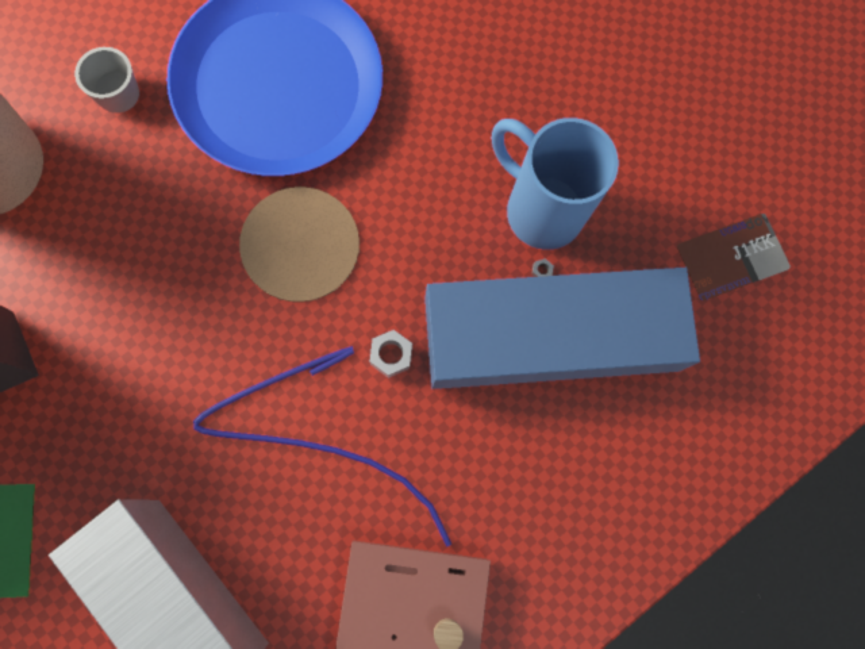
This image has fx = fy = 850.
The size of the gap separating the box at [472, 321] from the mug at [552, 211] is 3.6 cm.
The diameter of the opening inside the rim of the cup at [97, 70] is 4.0 cm.
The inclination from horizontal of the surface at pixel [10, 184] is 87°.
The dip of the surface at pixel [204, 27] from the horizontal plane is 39°.
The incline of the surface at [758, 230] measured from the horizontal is 0°.
